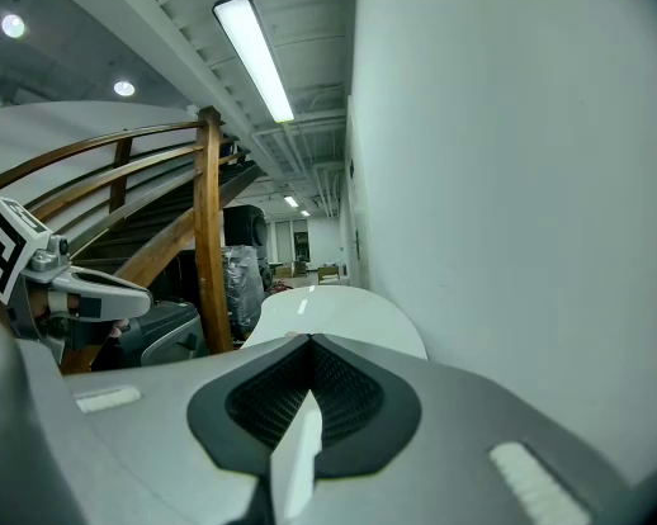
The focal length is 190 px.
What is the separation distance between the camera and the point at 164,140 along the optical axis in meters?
1.899

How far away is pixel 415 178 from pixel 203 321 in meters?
1.642

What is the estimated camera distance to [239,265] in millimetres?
1761

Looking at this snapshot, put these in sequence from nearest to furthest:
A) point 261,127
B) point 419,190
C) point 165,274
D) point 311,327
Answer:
point 419,190, point 311,327, point 165,274, point 261,127

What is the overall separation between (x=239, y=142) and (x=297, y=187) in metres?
1.679

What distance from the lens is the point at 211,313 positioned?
130.3 cm

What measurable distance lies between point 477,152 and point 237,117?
2.040 metres

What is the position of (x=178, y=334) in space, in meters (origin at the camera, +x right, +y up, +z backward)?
(-0.832, -0.422, -0.875)

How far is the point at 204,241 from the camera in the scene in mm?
1244

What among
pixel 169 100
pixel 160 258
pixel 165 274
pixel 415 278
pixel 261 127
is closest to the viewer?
pixel 415 278

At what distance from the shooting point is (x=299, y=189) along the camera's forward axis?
347.6 cm

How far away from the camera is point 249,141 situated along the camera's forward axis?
1797 mm

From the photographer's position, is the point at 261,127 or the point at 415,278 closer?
the point at 415,278

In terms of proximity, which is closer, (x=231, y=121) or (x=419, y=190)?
(x=419, y=190)

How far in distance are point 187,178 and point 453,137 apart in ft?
4.809

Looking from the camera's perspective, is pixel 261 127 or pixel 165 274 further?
pixel 261 127

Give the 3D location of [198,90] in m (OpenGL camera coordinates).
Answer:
(-0.960, 1.282, -0.925)

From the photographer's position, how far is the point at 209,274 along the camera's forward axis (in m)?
1.270

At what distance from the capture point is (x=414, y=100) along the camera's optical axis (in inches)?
14.39

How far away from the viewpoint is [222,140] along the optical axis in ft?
4.698

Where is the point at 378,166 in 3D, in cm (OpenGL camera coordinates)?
(23.7, 43.7, -81.3)

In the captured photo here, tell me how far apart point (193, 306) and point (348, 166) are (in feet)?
6.351

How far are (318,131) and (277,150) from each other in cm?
96.3
